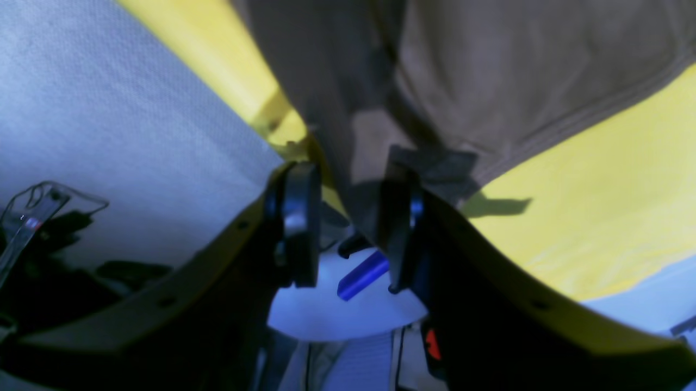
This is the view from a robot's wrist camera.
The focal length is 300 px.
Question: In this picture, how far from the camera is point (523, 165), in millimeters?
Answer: 117 mm

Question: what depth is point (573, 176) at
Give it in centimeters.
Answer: 12.2 cm

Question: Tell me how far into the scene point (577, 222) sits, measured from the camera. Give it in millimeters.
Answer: 144 mm

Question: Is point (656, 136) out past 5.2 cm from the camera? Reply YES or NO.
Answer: YES

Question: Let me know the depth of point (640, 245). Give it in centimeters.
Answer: 16.0 cm

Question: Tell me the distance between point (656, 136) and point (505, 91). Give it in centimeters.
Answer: 6.2 cm

